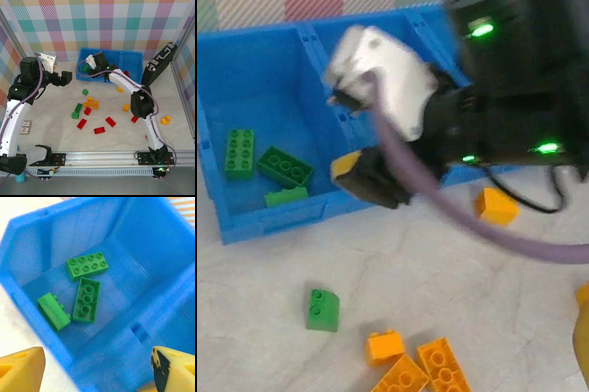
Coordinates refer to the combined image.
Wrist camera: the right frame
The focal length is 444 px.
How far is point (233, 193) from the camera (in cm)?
52.5
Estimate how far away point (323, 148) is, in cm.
53.6
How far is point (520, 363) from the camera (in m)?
0.45
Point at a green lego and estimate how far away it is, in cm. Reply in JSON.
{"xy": [322, 309], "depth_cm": 42.7}
